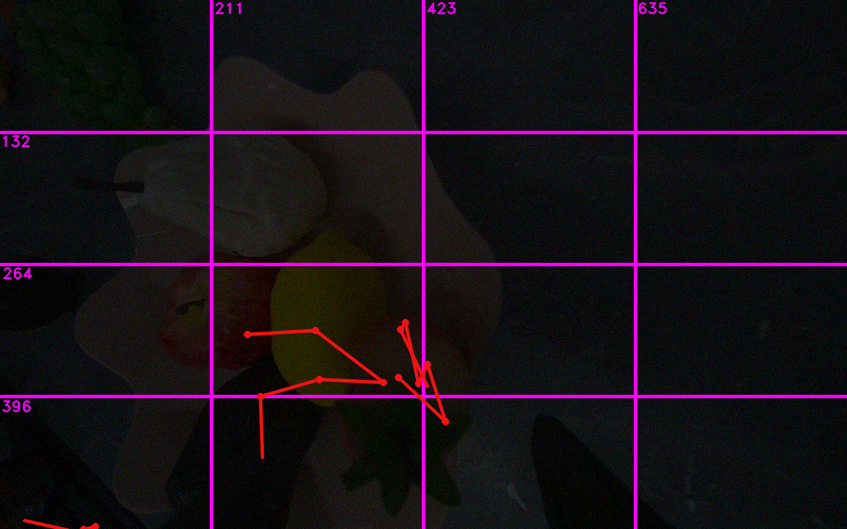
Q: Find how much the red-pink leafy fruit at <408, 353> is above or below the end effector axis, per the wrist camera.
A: Offset is 17 millimetres up.
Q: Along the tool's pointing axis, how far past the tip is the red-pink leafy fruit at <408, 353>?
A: 15 millimetres.
